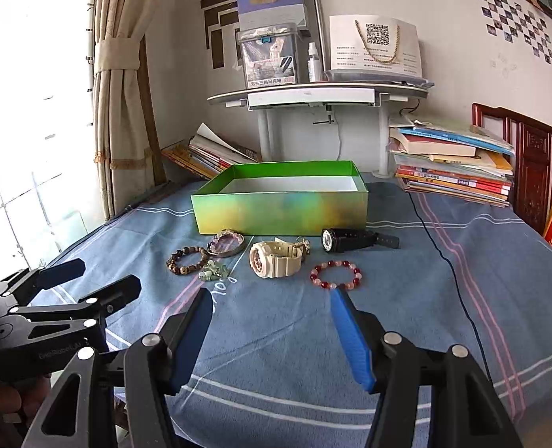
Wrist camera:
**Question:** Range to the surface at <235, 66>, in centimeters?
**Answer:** roughly 66.3 centimeters

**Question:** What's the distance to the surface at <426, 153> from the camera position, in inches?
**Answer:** roughly 16.6 inches

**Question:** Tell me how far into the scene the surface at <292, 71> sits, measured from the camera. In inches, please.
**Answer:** roughly 20.0 inches

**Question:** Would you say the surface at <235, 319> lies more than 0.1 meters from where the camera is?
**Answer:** yep

